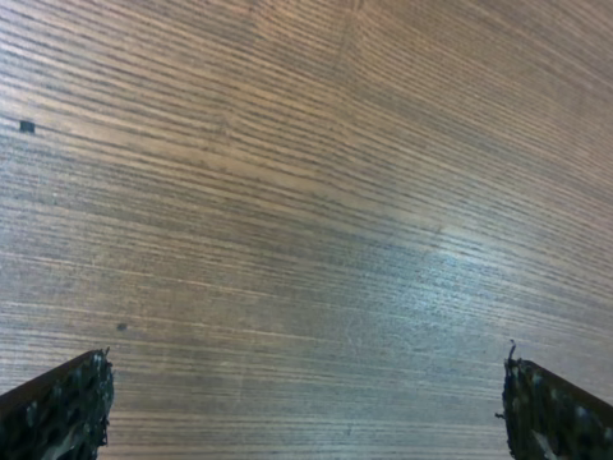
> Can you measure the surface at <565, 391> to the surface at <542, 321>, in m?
0.162 m.
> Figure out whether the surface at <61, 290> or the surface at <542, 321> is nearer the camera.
The surface at <61, 290>.
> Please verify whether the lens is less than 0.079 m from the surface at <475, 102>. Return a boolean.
False
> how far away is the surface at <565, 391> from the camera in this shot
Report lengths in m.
0.076 m.
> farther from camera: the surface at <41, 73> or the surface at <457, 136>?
The surface at <457, 136>.
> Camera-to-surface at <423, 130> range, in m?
0.177 m.
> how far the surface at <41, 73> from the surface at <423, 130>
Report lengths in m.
0.140 m.
